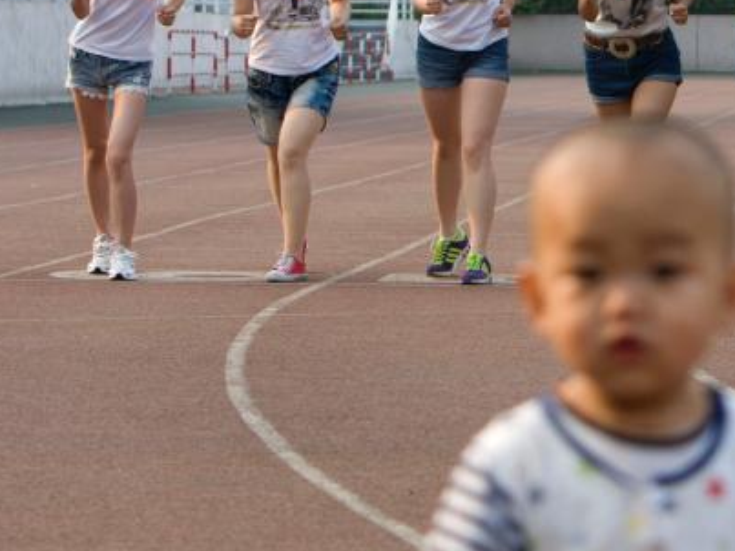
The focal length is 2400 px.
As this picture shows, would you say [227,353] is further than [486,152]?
No

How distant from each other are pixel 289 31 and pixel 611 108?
62.5 inches

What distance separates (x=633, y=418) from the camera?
2.56 m

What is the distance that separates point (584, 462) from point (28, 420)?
539 cm

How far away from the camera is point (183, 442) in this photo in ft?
24.0

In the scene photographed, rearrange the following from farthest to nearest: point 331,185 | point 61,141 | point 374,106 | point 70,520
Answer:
point 374,106, point 61,141, point 331,185, point 70,520

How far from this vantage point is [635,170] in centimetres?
248

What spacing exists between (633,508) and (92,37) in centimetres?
929

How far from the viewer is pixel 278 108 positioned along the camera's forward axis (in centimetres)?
1159

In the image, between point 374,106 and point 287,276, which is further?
point 374,106

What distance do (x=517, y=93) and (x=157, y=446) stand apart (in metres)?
36.8

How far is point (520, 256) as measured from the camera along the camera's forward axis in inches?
523

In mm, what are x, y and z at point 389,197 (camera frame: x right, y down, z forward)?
(161, -570, 17676)

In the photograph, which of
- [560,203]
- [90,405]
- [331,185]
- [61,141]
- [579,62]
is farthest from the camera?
[579,62]

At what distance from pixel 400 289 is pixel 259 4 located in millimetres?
1515

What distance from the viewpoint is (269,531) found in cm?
609

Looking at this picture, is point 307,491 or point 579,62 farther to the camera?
point 579,62

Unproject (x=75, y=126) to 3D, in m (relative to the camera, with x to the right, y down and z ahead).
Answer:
(-3.35, -1.71, 27.80)

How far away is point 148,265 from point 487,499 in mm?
10123

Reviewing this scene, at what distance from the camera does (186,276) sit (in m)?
12.0

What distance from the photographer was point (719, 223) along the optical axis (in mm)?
2507

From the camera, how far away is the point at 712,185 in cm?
250

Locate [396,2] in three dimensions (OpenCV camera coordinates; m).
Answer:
(0.66, -6.22, 54.56)
